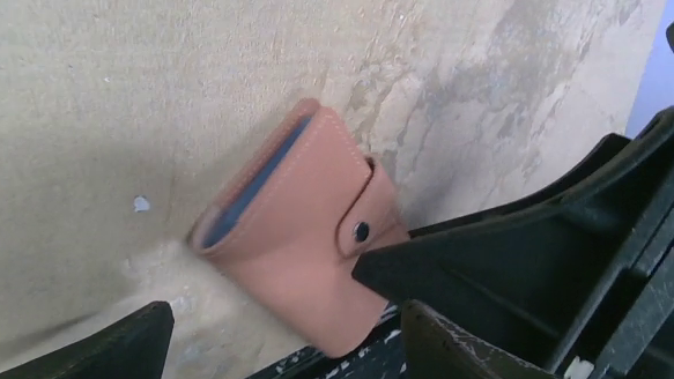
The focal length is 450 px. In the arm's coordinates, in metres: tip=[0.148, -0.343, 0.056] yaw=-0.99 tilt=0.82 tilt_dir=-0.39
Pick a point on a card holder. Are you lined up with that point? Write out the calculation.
Card holder: pixel (287, 230)
Going straight down, the gripper lands at: (228, 273)
Error right in the picture ≈ 0.022 m
Error up in the picture ≈ 0.014 m
Picture right, in the arm's axes = (cos(yaw), sin(yaw)) = (cos(-0.99), sin(-0.99)) = (0.549, -0.836)
Picture up, in the arm's axes = (-sin(yaw), cos(yaw)) = (0.836, 0.549)
Move = error right * picture right + error up * picture up = 0.022 * (0.549, -0.836) + 0.014 * (0.836, 0.549) = (0.024, -0.011) m
Target = tip + move = (0.148, -0.343) + (0.024, -0.011) = (0.172, -0.354) m
Length of the move = sqrt(0.024^2 + (-0.011)^2) = 0.026 m
Lined up (within 0.02 m)? 0.026 >= 0.02, so no
